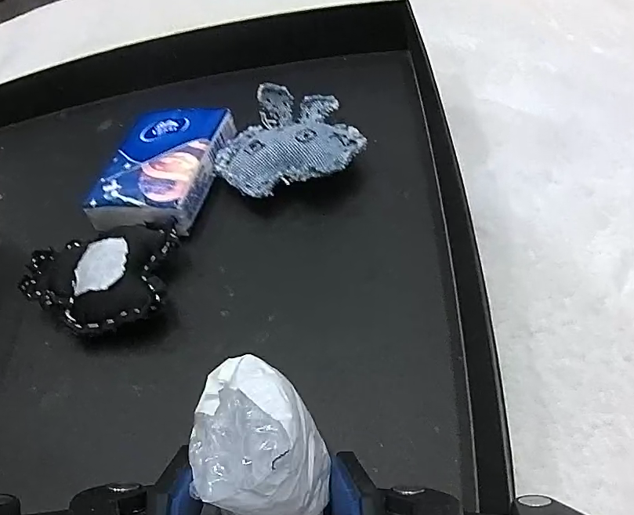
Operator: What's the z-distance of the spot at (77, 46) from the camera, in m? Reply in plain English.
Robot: Seen from the camera, the spot at (77, 46) lies at a depth of 0.479 m.
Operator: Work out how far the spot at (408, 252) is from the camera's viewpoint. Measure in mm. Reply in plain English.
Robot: Looking through the camera, the spot at (408, 252) is about 219 mm away.
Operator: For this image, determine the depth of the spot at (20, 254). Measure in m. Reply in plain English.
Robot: The range from the camera to the spot at (20, 254) is 0.256 m.
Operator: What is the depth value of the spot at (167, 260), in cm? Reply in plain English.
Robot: The distance from the camera to the spot at (167, 260) is 23.4 cm.
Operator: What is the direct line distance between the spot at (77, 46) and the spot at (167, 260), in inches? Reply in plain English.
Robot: distance from the spot at (77, 46) to the spot at (167, 260) is roughly 13.8 in
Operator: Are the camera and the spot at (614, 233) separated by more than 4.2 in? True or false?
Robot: true
